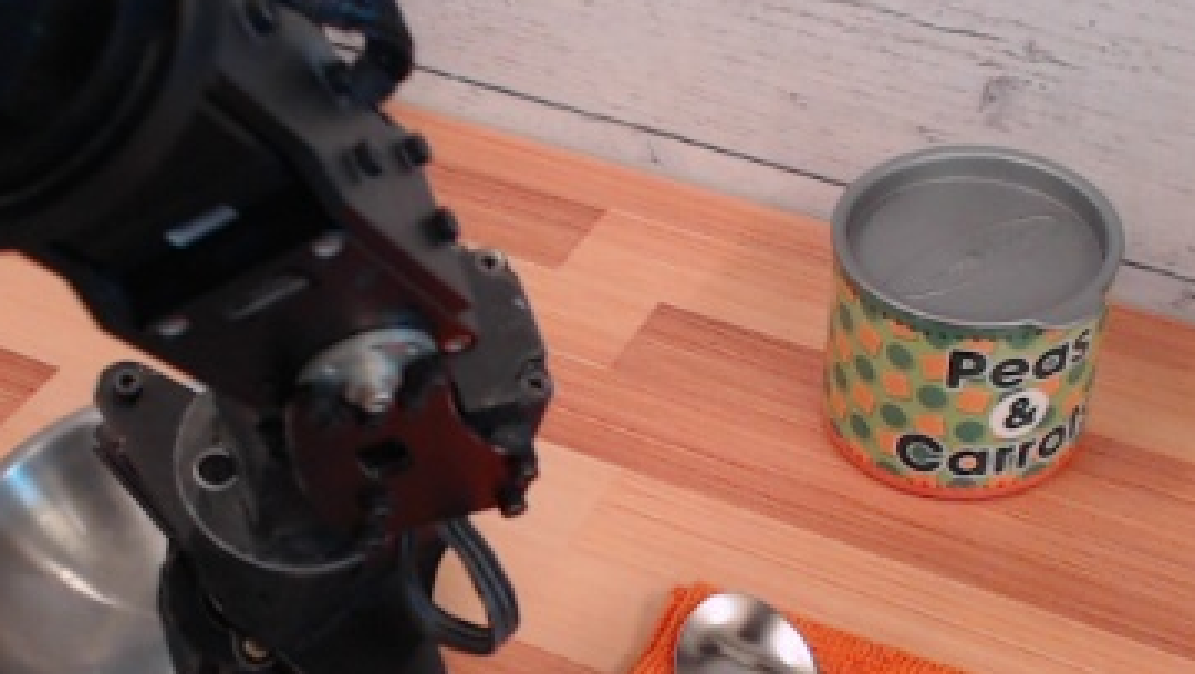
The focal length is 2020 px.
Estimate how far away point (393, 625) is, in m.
0.38
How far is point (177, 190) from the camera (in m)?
0.23
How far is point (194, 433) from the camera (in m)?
0.33
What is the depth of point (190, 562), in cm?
38.6
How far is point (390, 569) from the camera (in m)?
0.37
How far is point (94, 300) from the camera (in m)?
0.24
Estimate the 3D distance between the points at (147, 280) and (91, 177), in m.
0.05
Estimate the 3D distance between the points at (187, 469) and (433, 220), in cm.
8.4
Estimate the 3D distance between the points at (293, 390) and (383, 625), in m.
0.11
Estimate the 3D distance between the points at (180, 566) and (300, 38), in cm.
16.4
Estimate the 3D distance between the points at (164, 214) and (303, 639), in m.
0.15
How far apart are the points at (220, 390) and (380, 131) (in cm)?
4.0
